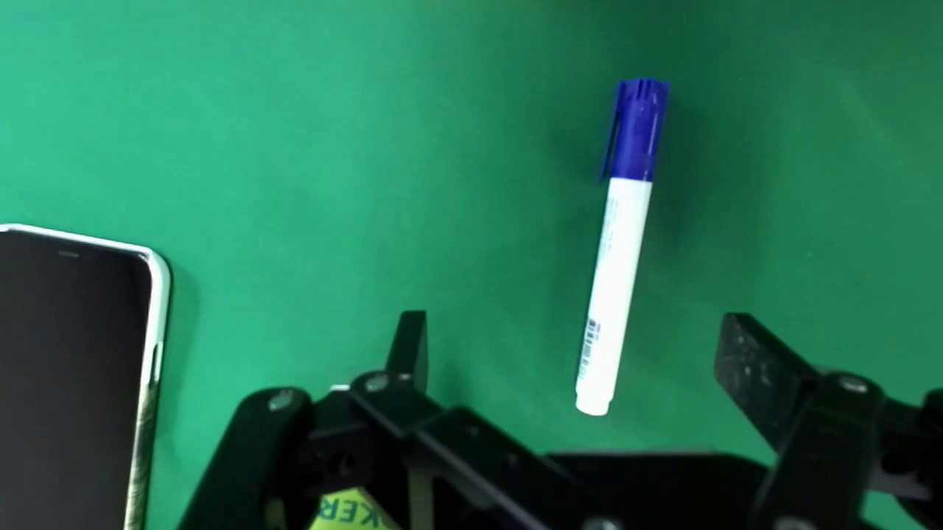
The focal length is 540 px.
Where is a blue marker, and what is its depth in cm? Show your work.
Location: (643, 93)
Edges: (587, 413), (644, 79)
Apparent span = sqrt((644 - 587)^2 + (413 - 79)^2) = 339 px
True span: about 13.2 cm
Depth = focal length * true span / apparent span = 540 * 13.2 / 339 = 21.0 cm
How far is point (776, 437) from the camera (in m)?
0.131
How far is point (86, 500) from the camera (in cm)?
23.0
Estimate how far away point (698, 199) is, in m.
0.216
